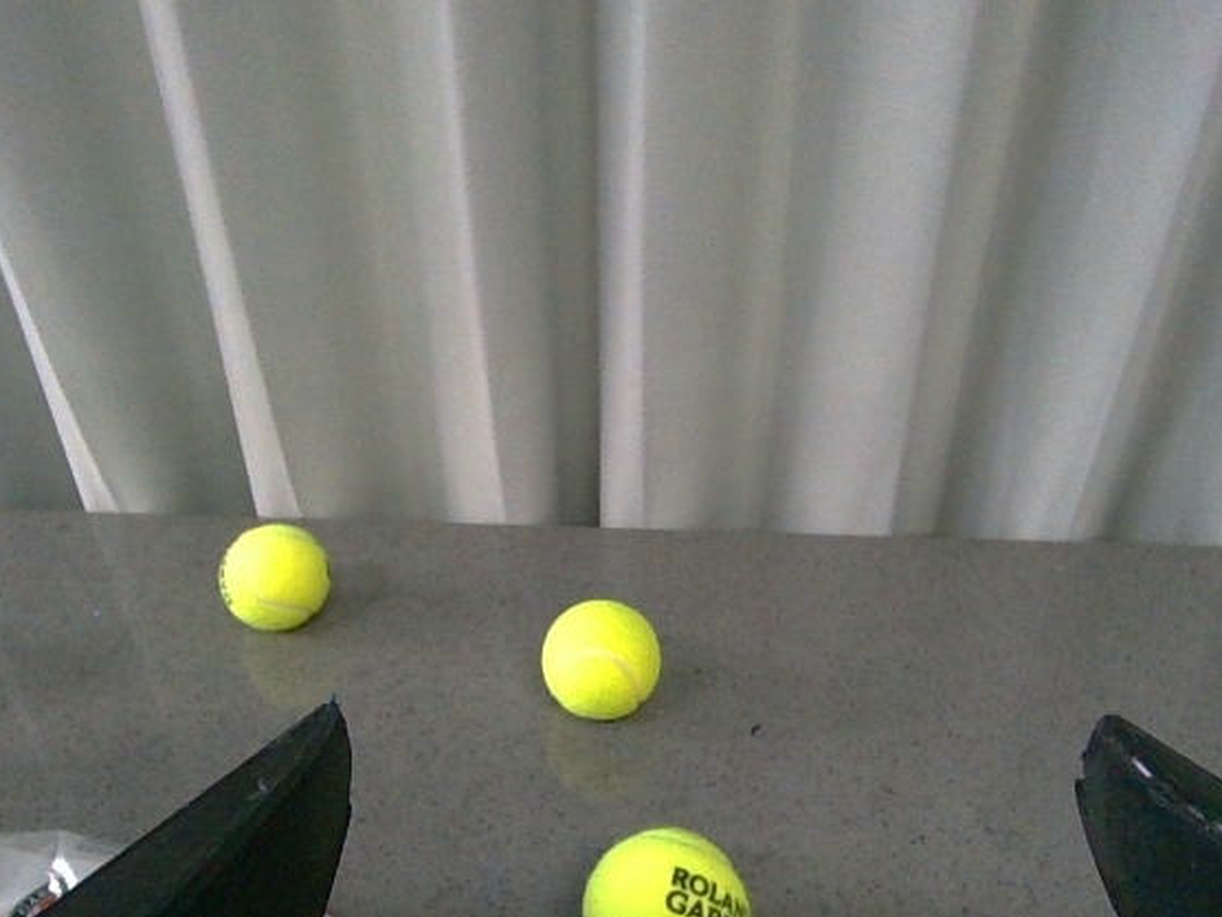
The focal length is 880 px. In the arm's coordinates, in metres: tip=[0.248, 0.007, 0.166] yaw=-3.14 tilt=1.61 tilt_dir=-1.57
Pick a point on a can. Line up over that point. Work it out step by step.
Can: at (14, 889)
Where the gripper would land: below the picture
Offset right in the picture ≈ -0.238 m
Offset up in the picture ≈ 0.140 m
Picture right, in the arm's axes = (cos(yaw), sin(yaw)) = (cos(-3.14), sin(-3.14)) = (-1.000, -0.002)
Picture up, in the arm's axes = (-sin(yaw), cos(yaw)) = (0.002, -1.000)
Move = offset right × picture right + offset up × picture up = -0.238 × (-1.000, -0.002) + 0.140 × (0.002, -1.000) = (0.238, -0.140) m
Goal = tip + move = (0.248, 0.007) + (0.238, -0.140) = (0.486, -0.133) m
Distance to move = √(0.238² + (-0.140)²) = 0.276 m
Lined up already (within 0.02 m)? 0.276 ≥ 0.02, so no
